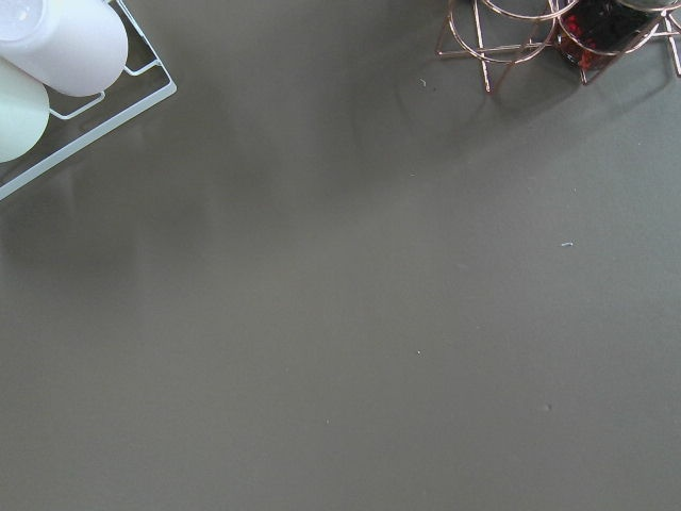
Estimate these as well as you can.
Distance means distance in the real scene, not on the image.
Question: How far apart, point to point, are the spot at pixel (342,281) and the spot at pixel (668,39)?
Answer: About 37.9 cm.

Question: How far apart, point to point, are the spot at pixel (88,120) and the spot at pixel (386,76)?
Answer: About 27.2 cm.

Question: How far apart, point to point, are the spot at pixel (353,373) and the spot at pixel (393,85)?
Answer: About 25.9 cm.

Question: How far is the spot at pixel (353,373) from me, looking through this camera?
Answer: About 41.8 cm.

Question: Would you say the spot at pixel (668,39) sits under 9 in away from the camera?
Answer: No.

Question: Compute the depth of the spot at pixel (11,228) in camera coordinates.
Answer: About 43.3 cm.

